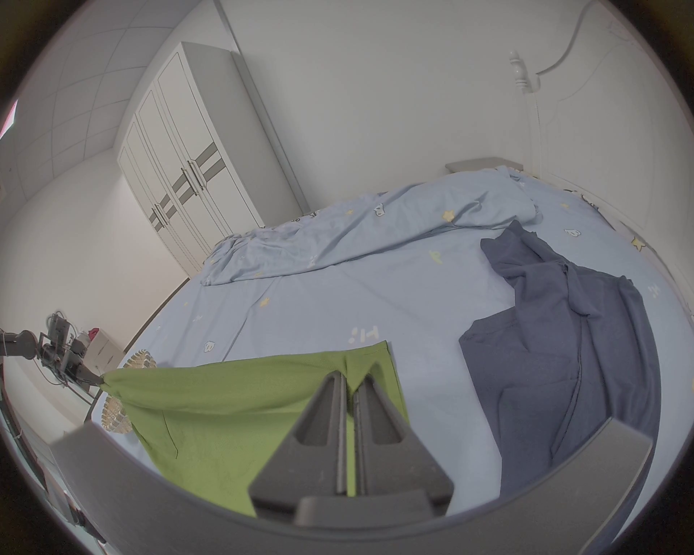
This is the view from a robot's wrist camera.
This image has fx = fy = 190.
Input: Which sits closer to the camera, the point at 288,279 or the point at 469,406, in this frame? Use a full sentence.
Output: For the point at 288,279 versus the point at 469,406, closer to the camera is the point at 469,406.
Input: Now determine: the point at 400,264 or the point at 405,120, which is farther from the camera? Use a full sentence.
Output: Out of the point at 400,264 and the point at 405,120, the one further from the camera is the point at 405,120.
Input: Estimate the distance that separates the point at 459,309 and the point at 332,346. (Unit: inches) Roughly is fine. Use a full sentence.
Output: Between the point at 459,309 and the point at 332,346, the distance is 8 inches.
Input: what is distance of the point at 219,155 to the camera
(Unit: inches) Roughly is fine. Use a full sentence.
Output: Looking through the camera, the point at 219,155 is about 35 inches away.
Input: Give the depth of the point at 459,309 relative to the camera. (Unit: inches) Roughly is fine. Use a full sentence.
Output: Along the camera's viewing axis, the point at 459,309 is 10 inches out.
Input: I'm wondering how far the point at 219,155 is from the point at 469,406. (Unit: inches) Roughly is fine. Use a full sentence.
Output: The Euclidean distance from the point at 469,406 to the point at 219,155 measures 58 inches.
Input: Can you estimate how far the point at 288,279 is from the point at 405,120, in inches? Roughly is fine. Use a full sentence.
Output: The point at 288,279 lies at a distance from the point at 405,120 of about 50 inches.
